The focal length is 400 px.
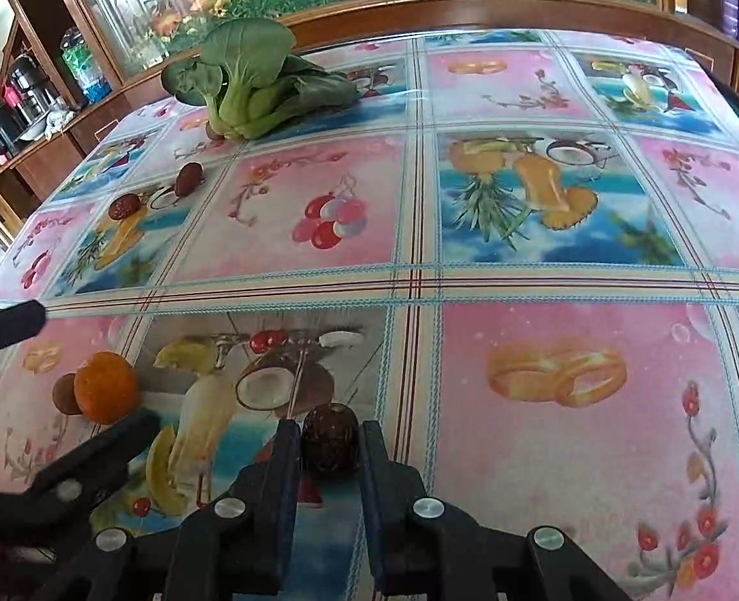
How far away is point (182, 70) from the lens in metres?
0.262

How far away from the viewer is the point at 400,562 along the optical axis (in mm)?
63

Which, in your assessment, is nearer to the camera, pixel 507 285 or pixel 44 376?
pixel 507 285

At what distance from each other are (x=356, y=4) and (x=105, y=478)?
1126mm

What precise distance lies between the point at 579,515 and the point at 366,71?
0.370 metres

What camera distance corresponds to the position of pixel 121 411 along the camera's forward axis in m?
0.139

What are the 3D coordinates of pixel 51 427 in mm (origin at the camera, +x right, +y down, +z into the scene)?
(-168, 65, 152)

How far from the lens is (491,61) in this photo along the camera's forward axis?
0.301 meters

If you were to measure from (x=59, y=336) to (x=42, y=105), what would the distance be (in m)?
1.648

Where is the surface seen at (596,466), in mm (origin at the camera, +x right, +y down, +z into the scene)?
(74, 51, 103)

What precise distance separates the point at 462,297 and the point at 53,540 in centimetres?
16.2

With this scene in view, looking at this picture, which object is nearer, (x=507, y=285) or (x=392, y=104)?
(x=507, y=285)

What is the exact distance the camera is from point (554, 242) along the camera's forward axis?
0.164 metres

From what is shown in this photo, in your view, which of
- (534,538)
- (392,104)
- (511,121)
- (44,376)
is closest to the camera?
(534,538)

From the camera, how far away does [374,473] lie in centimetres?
8.9

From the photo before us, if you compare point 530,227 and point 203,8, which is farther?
point 203,8

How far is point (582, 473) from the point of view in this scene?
0.339 feet

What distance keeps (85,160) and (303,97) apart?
0.357m

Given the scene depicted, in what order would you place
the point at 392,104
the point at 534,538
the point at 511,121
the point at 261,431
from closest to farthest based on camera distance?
the point at 534,538
the point at 261,431
the point at 511,121
the point at 392,104

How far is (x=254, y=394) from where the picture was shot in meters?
0.145

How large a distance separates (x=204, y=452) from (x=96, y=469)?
0.163 feet

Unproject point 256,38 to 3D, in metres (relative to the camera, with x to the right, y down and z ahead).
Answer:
(-0.079, -0.202, 0.245)

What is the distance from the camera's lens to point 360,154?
0.790 feet
